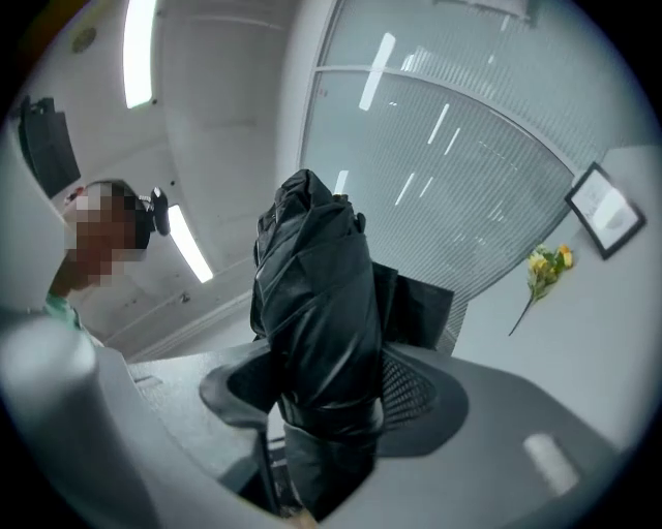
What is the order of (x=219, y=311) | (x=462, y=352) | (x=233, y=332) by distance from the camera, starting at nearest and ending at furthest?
(x=462, y=352)
(x=219, y=311)
(x=233, y=332)

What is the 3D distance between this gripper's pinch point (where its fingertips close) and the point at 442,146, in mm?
889

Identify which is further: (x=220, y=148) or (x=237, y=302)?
(x=237, y=302)

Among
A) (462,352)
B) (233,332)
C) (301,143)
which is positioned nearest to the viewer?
(462,352)

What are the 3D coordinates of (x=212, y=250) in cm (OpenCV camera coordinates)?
(-230.5, -23.7, 255.8)

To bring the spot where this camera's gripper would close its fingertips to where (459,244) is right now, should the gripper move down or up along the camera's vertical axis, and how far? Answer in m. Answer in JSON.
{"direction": "up", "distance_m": 0.148}

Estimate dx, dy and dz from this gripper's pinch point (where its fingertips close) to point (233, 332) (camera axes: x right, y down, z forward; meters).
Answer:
(-2.020, 1.361, 2.606)

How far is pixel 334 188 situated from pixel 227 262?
2.973 m

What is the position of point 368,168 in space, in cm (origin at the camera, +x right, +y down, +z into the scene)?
(22.3, -58.5, 87.2)

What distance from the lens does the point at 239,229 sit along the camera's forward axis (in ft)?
8.943

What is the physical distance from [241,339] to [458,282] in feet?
11.438

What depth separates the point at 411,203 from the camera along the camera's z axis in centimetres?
77.9

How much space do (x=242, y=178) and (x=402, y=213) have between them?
2.511 meters

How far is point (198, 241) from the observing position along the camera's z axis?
2.228m

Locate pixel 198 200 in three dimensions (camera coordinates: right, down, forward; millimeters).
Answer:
(-2052, -946, 1849)

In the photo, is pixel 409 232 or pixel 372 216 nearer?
pixel 409 232

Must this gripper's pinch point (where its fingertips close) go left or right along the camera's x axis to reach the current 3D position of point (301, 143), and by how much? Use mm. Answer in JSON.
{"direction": "left", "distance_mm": 276}

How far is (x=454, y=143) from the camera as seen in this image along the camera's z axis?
484 mm

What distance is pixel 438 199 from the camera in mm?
664

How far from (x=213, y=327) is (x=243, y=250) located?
175.7cm

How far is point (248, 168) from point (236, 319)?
290.1cm

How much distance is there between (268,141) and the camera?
161.4cm

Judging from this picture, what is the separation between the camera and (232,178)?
201.8 centimetres

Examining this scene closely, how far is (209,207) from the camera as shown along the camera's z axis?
204.9cm

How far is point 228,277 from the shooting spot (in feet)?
9.995

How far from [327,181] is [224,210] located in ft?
6.954

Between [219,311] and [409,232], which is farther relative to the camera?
[219,311]
